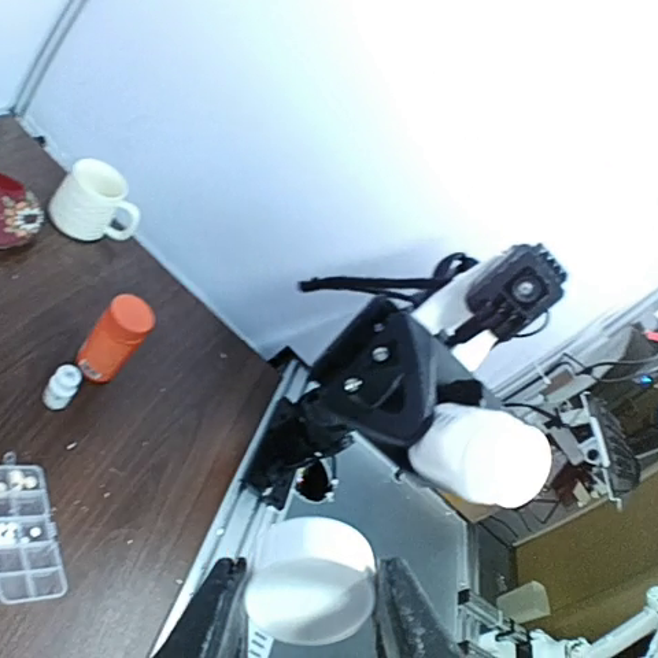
Of the white cap located at (x=310, y=599) and the pills, which is closer to the fingertips on the gripper? Format: JSON
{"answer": "white cap"}
Should the gripper move right or left so that it ends up farther from the tiny white bottle located at (x=61, y=388)? Format: JSON
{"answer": "right"}
The orange bottle located at (x=114, y=339) won't move. To reach it, does the pills go up or down in the image? Format: JSON
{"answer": "up"}
Based on the image, should the gripper go left or right to retreat from the orange bottle located at (x=114, y=339)? Format: JSON
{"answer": "right"}
Destination is the orange bottle located at (x=114, y=339). Moving the white cap located at (x=310, y=599) there: closer to the camera or farther from the camera? Format: JSON
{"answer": "farther"}
If the gripper travels 500 millimeters the way it's pointing, do its fingertips pass the point level with the tiny white bottle located at (x=61, y=388)? Format: JSON
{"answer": true}
